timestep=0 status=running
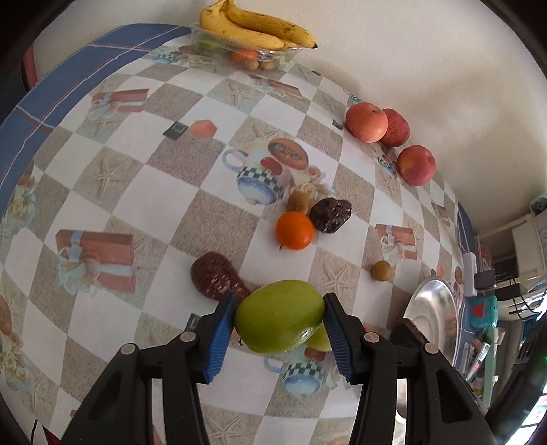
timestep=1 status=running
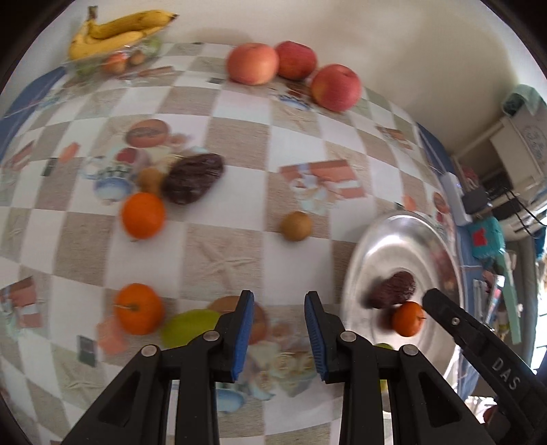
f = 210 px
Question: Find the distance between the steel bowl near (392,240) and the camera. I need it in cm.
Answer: Close to 21.5 cm.

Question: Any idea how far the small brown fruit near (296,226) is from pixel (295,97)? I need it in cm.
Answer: Roughly 21.1 cm.

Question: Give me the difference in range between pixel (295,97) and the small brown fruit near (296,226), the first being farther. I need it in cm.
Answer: 8.3 cm behind.

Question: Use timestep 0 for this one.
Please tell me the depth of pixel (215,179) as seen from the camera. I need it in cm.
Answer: That's 19.2 cm.

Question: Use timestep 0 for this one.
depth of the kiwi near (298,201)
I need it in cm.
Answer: About 20.0 cm.

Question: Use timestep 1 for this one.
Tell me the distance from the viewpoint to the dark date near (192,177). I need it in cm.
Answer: The depth is 13.9 cm.

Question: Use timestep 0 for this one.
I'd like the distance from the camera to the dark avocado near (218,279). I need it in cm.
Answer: Depth: 14.3 cm.

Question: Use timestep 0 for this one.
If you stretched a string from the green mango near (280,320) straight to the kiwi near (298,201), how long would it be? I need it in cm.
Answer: They're about 13.3 cm apart.

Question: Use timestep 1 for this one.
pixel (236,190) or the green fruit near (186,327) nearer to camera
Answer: The green fruit near (186,327).

